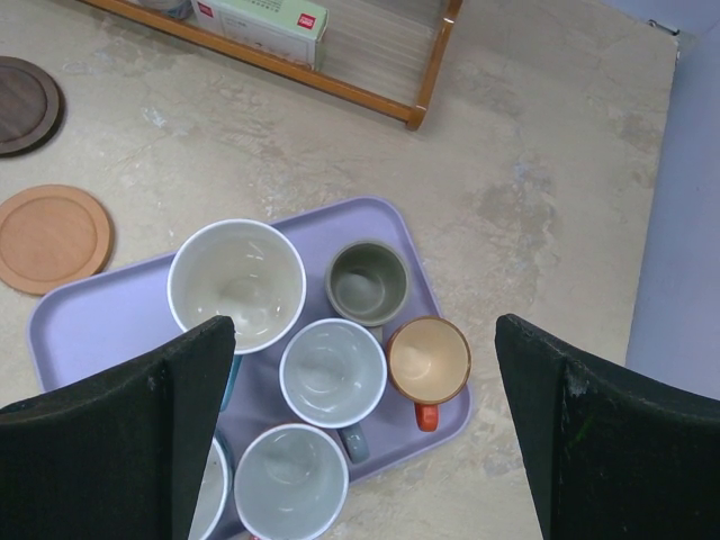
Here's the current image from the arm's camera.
Would turning the camera to the right make the lavender tray near x=98, y=321 drift toward the edge of the frame?

yes

Is a small leftward camera yaw a good way to centre the tan coaster near x=56, y=231?

yes

